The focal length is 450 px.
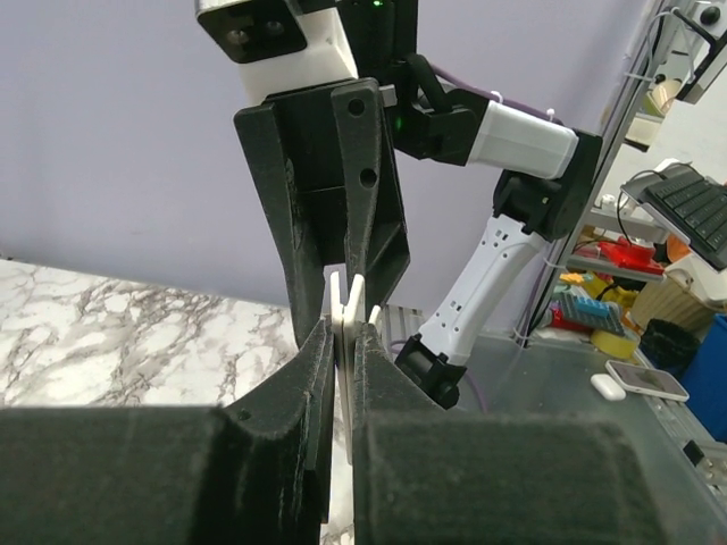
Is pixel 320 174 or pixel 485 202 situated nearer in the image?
pixel 320 174

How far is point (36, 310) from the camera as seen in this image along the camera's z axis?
708 millimetres

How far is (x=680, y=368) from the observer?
2.015 metres

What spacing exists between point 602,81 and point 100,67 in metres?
0.791

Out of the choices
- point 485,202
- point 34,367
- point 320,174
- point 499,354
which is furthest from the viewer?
point 499,354

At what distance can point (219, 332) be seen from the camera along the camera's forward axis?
29.76 inches

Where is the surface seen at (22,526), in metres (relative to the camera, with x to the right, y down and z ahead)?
(-0.023, 0.017, 0.029)

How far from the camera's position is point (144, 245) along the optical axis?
84.8 cm

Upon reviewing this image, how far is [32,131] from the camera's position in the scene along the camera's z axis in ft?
2.448

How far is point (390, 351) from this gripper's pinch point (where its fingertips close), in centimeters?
66.3

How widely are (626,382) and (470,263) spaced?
1.641 ft

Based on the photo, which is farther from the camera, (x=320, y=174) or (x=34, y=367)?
(x=34, y=367)

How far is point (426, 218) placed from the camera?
32.39 inches

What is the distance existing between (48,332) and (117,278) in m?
0.198

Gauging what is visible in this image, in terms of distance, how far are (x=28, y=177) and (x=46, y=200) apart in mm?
45

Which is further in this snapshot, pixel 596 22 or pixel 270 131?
pixel 596 22

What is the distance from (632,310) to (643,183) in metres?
1.991

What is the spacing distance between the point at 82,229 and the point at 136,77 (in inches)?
12.41

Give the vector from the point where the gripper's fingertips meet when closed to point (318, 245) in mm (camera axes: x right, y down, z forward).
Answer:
(-21, -37, 103)

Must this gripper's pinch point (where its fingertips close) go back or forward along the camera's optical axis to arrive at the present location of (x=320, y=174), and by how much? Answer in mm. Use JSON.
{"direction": "forward", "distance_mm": 86}

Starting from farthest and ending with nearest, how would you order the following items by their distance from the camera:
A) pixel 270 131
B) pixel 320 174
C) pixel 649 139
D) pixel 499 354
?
pixel 649 139, pixel 499 354, pixel 320 174, pixel 270 131

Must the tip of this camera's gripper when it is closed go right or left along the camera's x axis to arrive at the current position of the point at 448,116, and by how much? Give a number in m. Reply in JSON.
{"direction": "right", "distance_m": 0.065}

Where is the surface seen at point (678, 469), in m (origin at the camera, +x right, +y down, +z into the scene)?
(0.488, 0.299, 0.687)

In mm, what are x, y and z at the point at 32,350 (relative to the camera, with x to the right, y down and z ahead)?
(-482, 104, 634)

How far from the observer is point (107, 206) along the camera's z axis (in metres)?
0.812

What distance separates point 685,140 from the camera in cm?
246.8

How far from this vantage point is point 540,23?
2.135 ft
